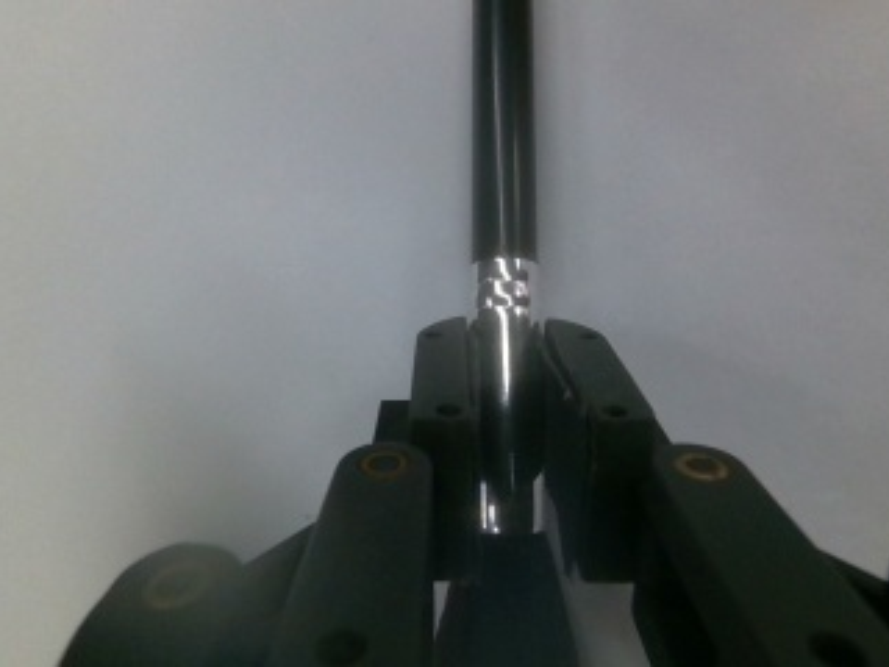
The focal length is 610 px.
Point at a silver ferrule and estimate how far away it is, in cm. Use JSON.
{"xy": [504, 318], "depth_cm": 8.9}
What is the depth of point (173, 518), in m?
0.124
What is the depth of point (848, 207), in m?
0.109
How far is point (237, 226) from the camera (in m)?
0.131
